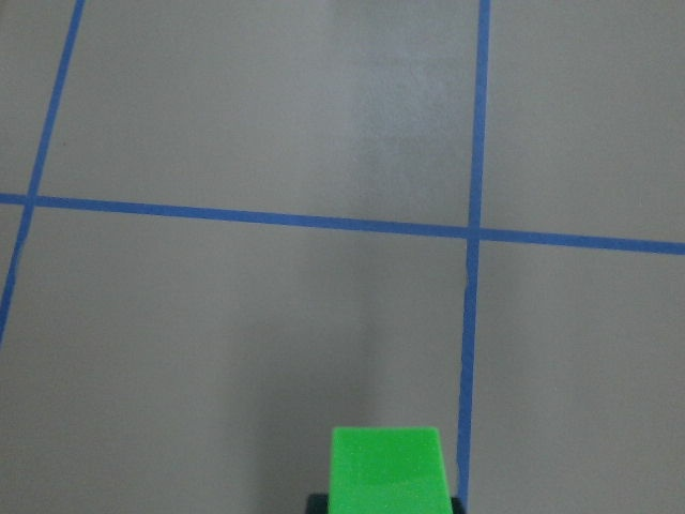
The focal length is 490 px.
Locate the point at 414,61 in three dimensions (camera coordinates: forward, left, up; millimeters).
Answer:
(452, -65, 177)

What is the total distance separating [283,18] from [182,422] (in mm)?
376

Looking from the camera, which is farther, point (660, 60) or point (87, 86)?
point (87, 86)

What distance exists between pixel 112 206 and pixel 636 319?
45.3cm

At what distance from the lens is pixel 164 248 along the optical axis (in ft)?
1.425

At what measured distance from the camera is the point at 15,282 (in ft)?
1.440

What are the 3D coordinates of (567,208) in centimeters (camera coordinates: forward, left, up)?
(41.3, -18.7, 3.9)

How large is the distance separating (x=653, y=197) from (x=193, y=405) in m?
0.416

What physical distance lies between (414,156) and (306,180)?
0.097m

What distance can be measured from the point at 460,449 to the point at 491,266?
0.147 meters

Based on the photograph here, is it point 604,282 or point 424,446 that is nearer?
point 424,446

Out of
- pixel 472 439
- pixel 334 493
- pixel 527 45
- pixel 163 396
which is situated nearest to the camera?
pixel 334 493

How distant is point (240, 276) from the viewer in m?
0.424

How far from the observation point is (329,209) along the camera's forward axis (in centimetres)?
43.0

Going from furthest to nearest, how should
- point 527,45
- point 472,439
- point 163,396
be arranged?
point 527,45 > point 163,396 > point 472,439

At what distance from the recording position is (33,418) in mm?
412

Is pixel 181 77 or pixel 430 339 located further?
pixel 181 77

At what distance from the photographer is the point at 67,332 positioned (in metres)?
0.425

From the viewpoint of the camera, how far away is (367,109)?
17.57 inches

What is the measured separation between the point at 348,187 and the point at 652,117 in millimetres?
268

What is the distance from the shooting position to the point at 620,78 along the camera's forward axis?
433 mm

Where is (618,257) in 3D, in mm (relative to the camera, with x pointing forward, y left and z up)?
(402, -223, -2)

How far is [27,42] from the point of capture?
49.1 centimetres
